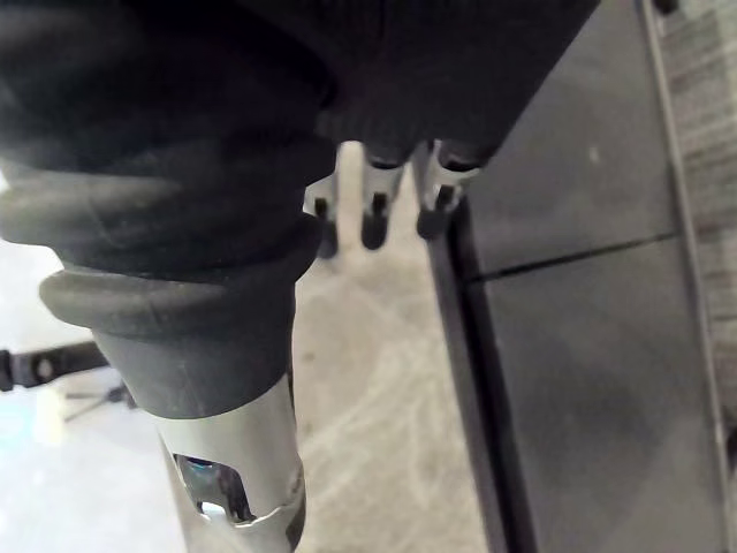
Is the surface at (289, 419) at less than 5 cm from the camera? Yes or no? no
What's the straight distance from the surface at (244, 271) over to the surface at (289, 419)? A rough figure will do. I get 0.04 m.
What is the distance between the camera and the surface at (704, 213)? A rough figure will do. 0.47 m from the camera.
